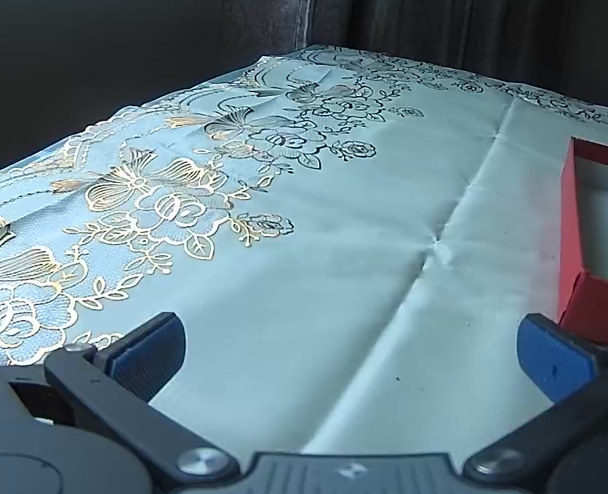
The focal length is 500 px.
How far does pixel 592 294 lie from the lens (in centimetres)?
19.0

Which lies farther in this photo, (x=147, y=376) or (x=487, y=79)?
(x=487, y=79)

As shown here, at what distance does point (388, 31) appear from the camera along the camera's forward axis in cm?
71.6

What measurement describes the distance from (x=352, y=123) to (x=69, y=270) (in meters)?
0.27

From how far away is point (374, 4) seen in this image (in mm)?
690

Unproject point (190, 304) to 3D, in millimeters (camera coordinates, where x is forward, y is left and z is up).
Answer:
(218, 50, -25)

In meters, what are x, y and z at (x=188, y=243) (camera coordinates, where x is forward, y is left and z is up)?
(0.255, 0.060, 0.001)

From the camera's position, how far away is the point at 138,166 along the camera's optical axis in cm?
32.2

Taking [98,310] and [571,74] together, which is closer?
[98,310]

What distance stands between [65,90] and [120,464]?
763 millimetres

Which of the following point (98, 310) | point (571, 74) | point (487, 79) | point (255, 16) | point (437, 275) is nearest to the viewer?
point (98, 310)

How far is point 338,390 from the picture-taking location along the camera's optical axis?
0.18m

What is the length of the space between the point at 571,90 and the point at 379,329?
125.2cm

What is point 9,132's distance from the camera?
0.67 meters

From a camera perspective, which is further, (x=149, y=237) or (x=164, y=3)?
(x=164, y=3)

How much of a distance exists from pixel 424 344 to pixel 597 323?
0.08m

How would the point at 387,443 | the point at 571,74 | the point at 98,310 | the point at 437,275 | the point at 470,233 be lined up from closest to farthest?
the point at 387,443 < the point at 98,310 < the point at 437,275 < the point at 470,233 < the point at 571,74

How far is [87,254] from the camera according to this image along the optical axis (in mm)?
240

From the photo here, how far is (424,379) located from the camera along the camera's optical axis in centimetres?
18.8

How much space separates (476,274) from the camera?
0.24m

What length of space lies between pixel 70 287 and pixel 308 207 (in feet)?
0.46

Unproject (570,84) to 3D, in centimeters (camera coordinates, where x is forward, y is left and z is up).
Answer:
(116.4, -71.0, 42.7)

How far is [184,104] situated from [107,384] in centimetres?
37.8
